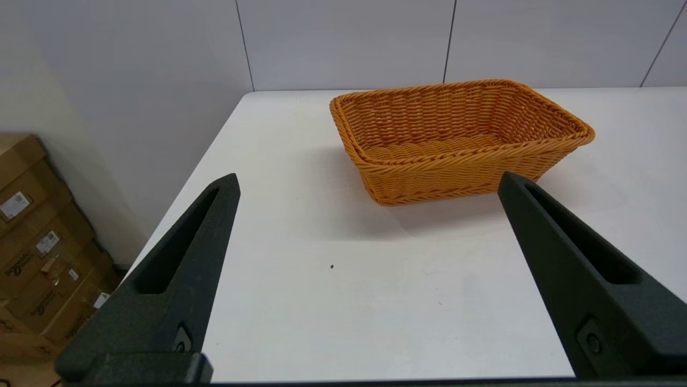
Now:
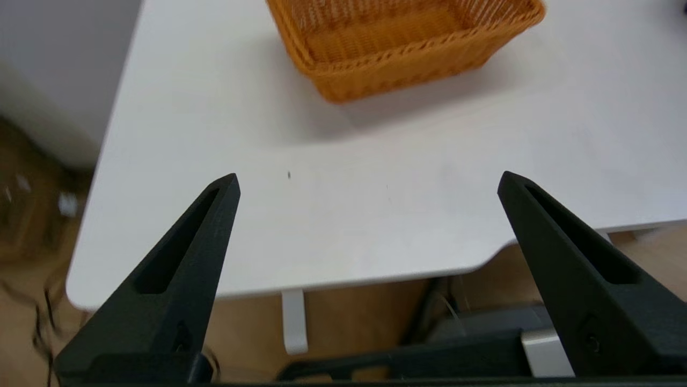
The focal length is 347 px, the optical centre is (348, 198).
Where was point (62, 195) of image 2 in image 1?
[101, 296]
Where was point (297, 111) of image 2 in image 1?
[346, 211]
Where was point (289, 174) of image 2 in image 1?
[331, 267]
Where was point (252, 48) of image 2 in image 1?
[311, 157]
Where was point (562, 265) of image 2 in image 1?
on the gripper
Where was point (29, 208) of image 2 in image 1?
[68, 300]
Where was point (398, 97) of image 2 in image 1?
[449, 205]
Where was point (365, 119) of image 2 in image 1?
[415, 223]
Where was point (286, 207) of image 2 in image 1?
[325, 301]
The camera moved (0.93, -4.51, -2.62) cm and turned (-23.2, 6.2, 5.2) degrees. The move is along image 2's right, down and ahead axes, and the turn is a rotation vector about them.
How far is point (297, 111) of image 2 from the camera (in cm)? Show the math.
Match in image 1: (346, 211)
Lens distortion: small
With the camera's turn undone = (346, 211) rotated by (23.2, -6.2, -5.2) degrees = (301, 66)
Parallax in y = 66 - 111 = -45 px
Pixels from centre = 66 - 198 = -132 px
Depth = (focal length * move down - pixels from centre * move ahead) / parallax = (347 * (-4.51) - (-132) * (-2.62)) / (-45) = (-1564.97 - 345.84) / (-45) = -1910.81 / (-45) = 42.5 cm
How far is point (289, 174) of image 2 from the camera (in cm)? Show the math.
Match in image 1: (331, 267)
Lens distortion: small
With the camera's turn undone = (331, 267) rotated by (23.2, -6.2, -5.2) degrees = (292, 128)
Parallax in y = 128 - 174 = -46 px
Pixels from centre = 128 - 198 = -70 px
Depth = (focal length * move down - pixels from centre * move ahead) / parallax = (347 * (-4.51) - (-70) * (-2.62)) / (-46) = (-1564.97 - 183.4) / (-46) = -1748.37 / (-46) = 38.0 cm
